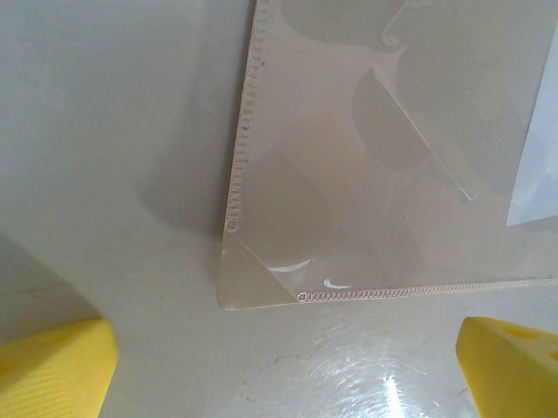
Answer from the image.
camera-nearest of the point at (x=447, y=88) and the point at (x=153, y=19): The point at (x=153, y=19)
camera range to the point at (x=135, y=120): 76 mm
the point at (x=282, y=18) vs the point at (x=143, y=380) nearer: The point at (x=282, y=18)
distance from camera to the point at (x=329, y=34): 85 mm
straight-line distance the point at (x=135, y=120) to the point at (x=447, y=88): 90 mm
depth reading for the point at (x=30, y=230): 76 mm
